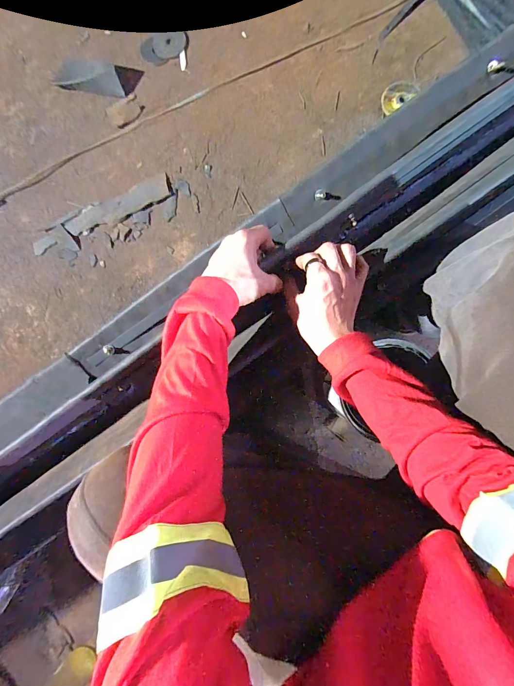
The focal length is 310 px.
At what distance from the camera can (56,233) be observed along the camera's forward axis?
77.9cm

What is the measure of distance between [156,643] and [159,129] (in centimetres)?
93.4

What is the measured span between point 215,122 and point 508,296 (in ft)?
2.523

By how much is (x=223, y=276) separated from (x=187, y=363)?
0.103m

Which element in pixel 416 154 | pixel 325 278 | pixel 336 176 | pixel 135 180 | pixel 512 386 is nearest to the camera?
pixel 512 386

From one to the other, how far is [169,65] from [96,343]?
779 mm

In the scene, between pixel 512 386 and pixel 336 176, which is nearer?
pixel 512 386

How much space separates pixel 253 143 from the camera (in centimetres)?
74.7

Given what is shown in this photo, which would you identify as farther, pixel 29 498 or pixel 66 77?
pixel 66 77

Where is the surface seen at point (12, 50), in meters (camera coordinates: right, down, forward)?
(-0.646, -0.772, 0.817)

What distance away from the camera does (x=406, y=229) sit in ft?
1.323

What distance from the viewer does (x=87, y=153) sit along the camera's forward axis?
78.4 centimetres

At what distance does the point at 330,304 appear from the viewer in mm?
342

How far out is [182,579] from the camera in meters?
0.205

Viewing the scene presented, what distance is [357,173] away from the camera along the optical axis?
0.429 m

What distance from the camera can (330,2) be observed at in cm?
74.0

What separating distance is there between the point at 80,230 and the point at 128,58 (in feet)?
1.516

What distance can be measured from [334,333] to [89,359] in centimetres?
34.8

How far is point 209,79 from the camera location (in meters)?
0.768

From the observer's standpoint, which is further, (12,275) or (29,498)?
(12,275)

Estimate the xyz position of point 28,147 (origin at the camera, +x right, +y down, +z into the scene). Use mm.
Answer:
(-589, -504, 797)

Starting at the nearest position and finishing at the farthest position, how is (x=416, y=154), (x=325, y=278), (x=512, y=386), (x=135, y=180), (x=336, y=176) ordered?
1. (x=512, y=386)
2. (x=325, y=278)
3. (x=416, y=154)
4. (x=336, y=176)
5. (x=135, y=180)

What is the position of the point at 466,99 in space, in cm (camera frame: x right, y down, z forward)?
(29.7, -34.4, 43.8)
